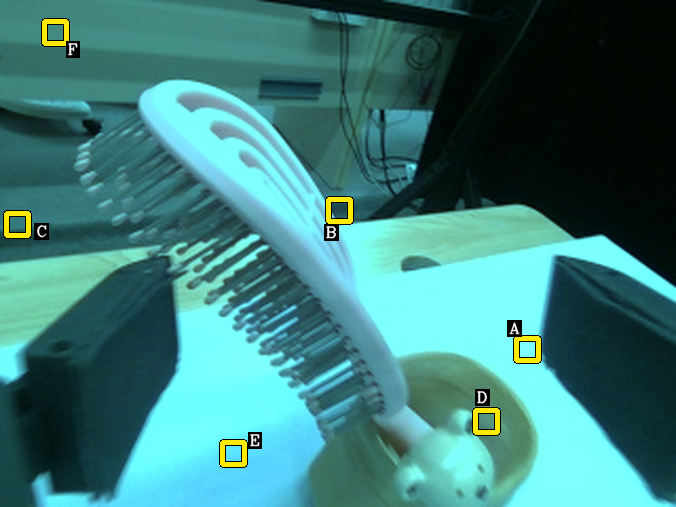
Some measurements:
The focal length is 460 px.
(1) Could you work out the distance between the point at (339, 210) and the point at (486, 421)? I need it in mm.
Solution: 1475 millimeters
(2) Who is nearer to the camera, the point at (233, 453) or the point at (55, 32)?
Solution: The point at (233, 453)
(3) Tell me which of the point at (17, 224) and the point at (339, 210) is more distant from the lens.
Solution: The point at (339, 210)
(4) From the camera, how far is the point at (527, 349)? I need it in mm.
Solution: 357 millimeters
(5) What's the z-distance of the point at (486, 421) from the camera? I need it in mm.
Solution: 216 millimeters
